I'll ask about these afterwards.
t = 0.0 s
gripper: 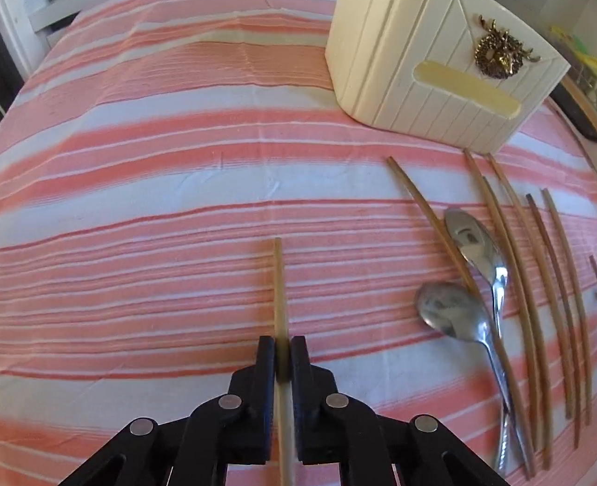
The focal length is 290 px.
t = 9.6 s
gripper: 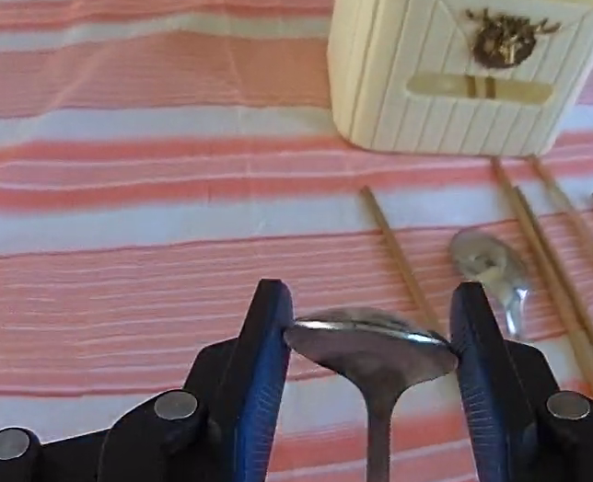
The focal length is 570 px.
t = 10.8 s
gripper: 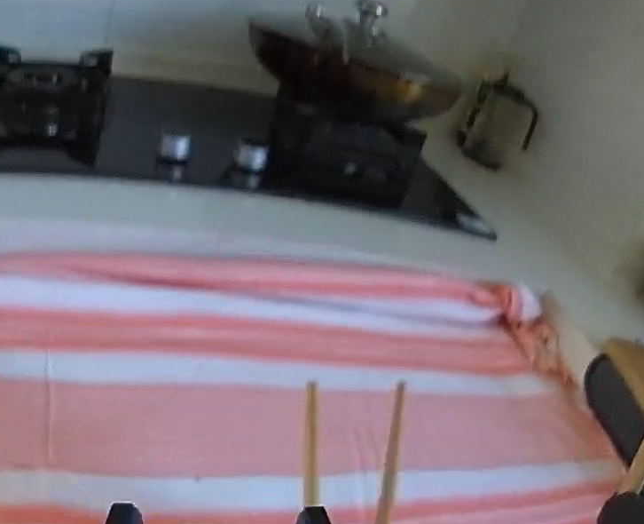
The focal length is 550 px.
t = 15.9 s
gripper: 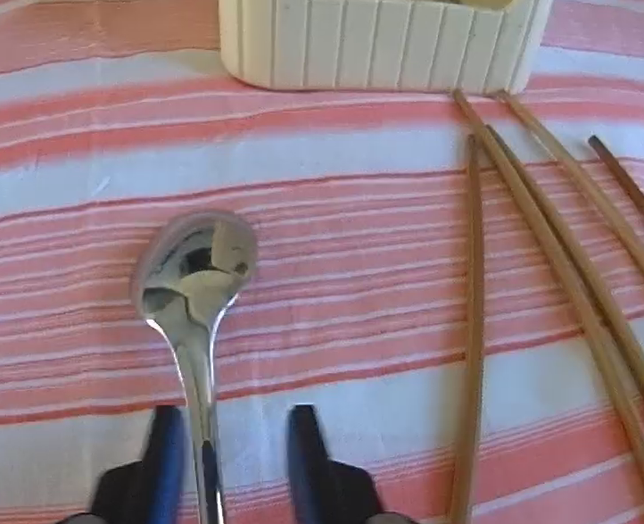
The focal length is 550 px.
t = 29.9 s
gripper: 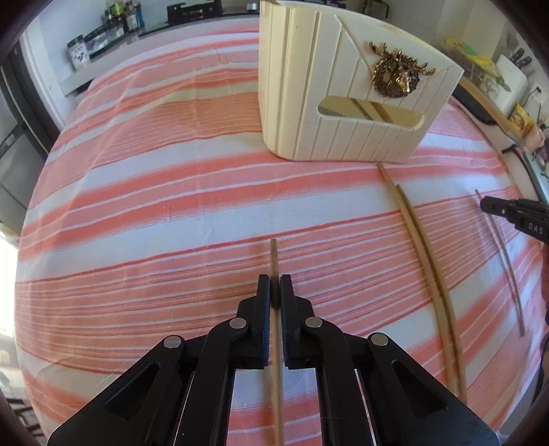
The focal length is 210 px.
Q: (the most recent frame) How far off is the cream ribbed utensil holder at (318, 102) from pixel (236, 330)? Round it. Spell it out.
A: five inches
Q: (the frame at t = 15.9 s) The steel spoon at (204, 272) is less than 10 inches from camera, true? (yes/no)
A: yes
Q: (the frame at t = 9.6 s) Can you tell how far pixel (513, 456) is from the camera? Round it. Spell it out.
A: three inches
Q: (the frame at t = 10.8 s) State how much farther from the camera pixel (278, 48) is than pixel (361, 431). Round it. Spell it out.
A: ten inches
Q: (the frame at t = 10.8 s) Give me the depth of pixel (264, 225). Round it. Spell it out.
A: twenty-one inches
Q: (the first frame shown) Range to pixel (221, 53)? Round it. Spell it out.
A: eight inches
